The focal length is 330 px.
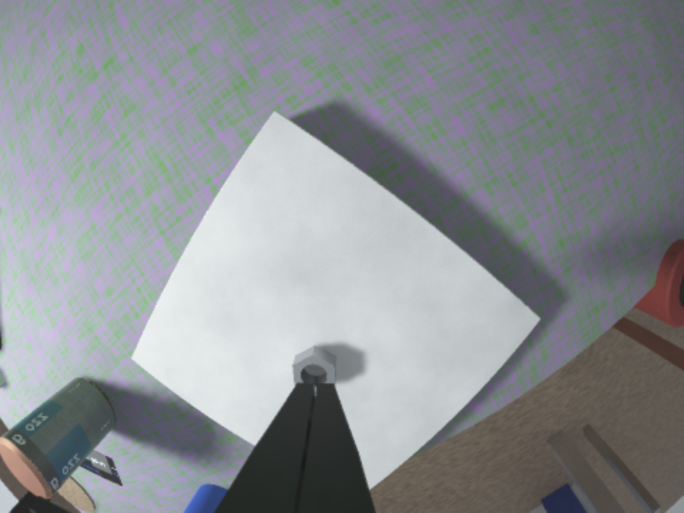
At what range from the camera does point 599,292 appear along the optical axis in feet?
0.741

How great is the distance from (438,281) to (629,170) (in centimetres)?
20.8

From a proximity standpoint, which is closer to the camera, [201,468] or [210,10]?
[210,10]

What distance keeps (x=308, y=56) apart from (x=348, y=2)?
5.3 cm

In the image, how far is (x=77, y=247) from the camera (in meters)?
0.227

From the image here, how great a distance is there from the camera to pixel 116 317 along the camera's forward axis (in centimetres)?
23.8

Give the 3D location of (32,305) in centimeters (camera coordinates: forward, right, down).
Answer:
(24.1, -32.5, 5.2)

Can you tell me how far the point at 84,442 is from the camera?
0.202m

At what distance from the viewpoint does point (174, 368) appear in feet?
0.698

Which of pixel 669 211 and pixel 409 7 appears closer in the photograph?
pixel 409 7

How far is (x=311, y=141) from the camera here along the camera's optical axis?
18.2 centimetres

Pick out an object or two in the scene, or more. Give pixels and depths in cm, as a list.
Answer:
- card (101, 466): 28.0 cm
- coaster (77, 495): 29.8 cm
- box (329, 291): 19.9 cm
- can (57, 436): 17.7 cm
- nut (314, 358): 19.3 cm

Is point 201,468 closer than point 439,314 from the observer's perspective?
No

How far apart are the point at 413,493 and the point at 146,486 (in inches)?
60.21

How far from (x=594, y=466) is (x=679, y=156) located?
7.178 feet

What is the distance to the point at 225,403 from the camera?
0.712 feet

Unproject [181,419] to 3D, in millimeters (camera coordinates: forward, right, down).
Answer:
(256, -146, 149)

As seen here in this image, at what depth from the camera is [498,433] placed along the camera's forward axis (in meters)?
1.276
